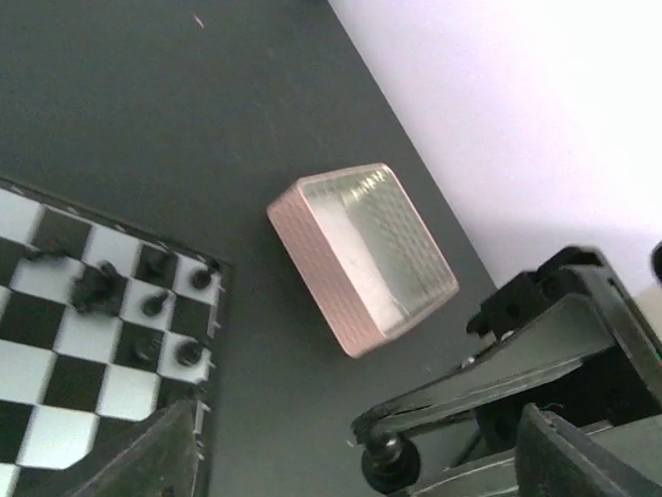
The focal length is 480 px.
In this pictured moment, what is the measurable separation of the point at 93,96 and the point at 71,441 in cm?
27.7

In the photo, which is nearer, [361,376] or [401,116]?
[361,376]

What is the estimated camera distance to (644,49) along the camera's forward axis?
0.60 m

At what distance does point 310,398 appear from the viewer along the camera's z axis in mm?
407

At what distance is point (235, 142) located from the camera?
0.49 m

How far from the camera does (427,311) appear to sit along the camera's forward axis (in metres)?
0.49

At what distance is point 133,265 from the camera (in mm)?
344

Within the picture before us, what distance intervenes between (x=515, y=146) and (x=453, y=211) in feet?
0.47

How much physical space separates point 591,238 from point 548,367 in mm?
642

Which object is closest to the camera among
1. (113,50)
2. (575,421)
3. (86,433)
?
(575,421)

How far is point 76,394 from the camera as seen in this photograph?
28.1cm

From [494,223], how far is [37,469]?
0.68 meters

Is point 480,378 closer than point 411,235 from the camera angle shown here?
Yes

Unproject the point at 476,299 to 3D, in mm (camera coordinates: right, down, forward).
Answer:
(209, 73, 674)

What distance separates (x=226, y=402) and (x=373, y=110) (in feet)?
1.68

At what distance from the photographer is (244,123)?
51.8 cm

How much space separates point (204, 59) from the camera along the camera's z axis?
20.64 inches

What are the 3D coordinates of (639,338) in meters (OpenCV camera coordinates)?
(0.095, 0.028, 0.141)

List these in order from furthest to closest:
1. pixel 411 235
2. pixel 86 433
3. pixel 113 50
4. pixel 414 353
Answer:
1. pixel 411 235
2. pixel 414 353
3. pixel 113 50
4. pixel 86 433

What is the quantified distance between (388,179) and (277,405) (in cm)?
31.0

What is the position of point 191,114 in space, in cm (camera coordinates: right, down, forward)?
(-13.4, -12.9, 47.3)

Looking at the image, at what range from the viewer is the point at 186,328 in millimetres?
347

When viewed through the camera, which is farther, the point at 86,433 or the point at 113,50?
the point at 113,50
